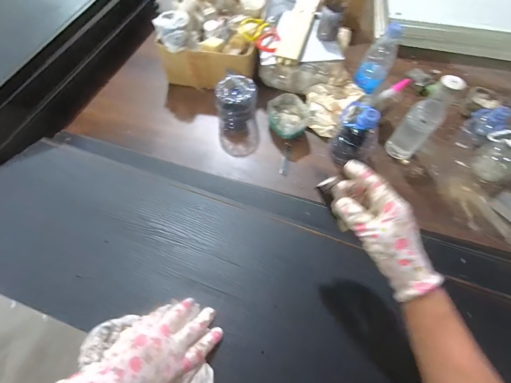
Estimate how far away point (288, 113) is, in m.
0.645
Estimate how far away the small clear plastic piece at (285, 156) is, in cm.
66.1
